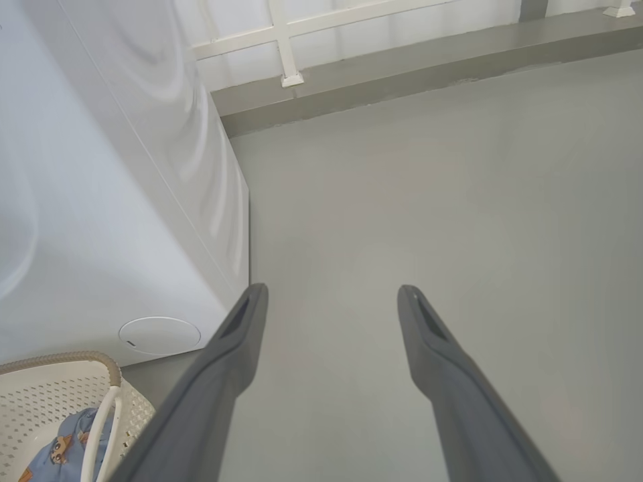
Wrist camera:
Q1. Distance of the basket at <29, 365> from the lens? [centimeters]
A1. 41.6

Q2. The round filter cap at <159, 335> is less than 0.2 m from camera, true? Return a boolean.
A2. False

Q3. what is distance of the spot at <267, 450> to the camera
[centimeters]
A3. 41.7

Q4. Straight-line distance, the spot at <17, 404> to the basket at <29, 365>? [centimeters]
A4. 10.1

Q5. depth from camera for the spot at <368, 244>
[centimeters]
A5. 64.9

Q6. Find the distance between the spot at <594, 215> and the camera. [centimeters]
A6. 60.2

